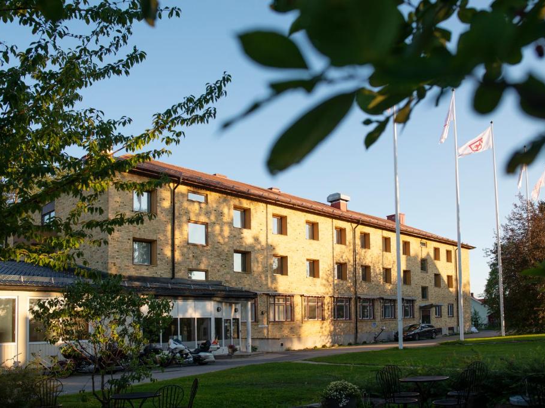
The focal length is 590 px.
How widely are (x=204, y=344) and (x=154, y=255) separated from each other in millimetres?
5388

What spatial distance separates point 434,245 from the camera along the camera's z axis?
176 ft

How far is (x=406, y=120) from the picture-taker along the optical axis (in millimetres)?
1299

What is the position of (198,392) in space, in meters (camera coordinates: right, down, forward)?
(-1.92, 4.89, 15.30)

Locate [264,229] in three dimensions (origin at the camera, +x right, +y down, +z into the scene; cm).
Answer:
(-47, 154, 3616)

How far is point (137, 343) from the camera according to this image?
435 inches

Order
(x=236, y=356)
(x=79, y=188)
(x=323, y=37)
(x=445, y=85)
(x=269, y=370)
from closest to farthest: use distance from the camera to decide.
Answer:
1. (x=323, y=37)
2. (x=445, y=85)
3. (x=79, y=188)
4. (x=269, y=370)
5. (x=236, y=356)

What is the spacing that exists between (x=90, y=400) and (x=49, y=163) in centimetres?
647

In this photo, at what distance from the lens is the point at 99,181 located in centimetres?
1029

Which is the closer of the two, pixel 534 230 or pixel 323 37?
pixel 323 37

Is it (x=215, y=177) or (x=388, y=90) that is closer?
(x=388, y=90)

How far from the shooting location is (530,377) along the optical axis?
37.0ft

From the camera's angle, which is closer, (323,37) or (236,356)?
(323,37)

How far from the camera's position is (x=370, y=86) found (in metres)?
0.83

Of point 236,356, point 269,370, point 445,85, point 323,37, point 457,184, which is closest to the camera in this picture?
point 323,37

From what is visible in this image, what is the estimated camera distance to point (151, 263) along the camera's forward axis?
29.8 meters

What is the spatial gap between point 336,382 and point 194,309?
1864 centimetres

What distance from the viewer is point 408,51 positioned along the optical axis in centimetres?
75

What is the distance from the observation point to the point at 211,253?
32.5 m

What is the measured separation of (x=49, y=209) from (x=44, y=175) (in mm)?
24016

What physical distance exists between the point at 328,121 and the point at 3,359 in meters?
24.0

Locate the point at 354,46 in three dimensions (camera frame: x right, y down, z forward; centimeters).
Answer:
(8, -16, 61)

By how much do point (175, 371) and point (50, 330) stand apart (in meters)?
12.1
